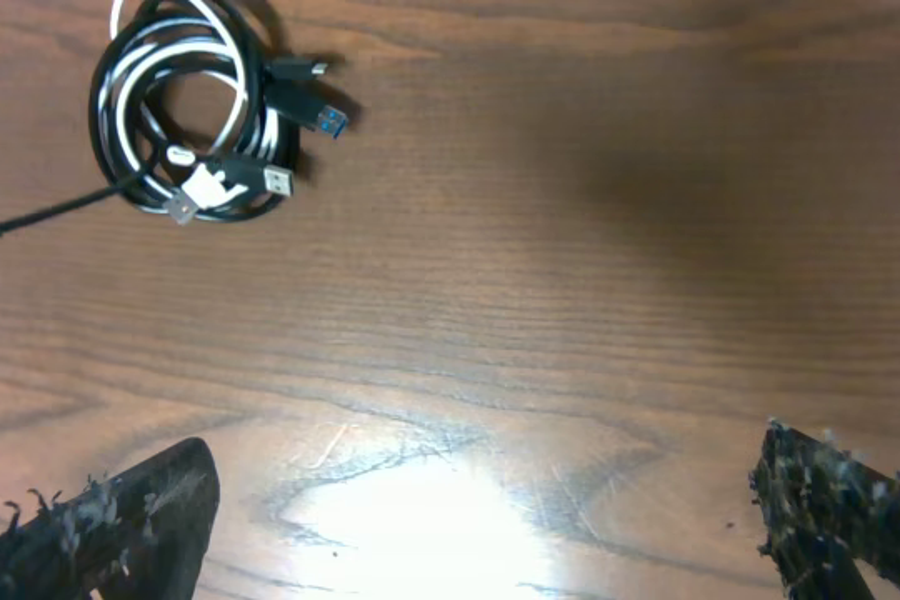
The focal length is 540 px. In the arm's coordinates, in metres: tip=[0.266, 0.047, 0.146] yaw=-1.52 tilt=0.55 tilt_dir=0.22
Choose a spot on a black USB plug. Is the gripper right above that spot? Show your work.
Black USB plug: pixel (290, 99)
Spot straight below the gripper: (510, 412)
Gap right in the image ≈ -0.099 m
Gap up in the image ≈ 0.143 m
Image right, in the arm's axes = (cos(yaw), sin(yaw)) = (cos(-1.52), sin(-1.52)) = (0.051, -0.999)
Image up, in the arm's axes = (-sin(yaw), cos(yaw)) = (0.999, 0.051)
Move = gap right × image right + gap up × image up = -0.099 × (0.051, -0.999) + 0.143 × (0.999, 0.051) = (0.138, 0.106) m
Target = tip + move = (0.266, 0.047) + (0.138, 0.106) = (0.404, 0.153) m
Distance to move = √(0.138² + 0.106²) = 0.174 m
Lined up (within 0.02 m)? 0.174 ≥ 0.02, so no
